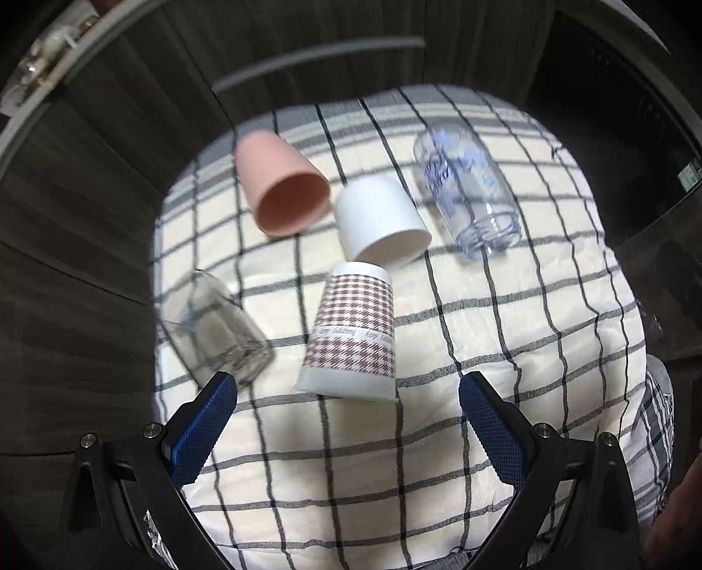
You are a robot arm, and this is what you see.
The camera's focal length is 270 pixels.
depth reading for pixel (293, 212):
0.250 m
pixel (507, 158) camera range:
0.255 m
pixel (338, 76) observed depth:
0.560 m
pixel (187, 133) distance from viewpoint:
0.598 m
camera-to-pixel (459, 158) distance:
0.185 m
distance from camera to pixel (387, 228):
0.178 m
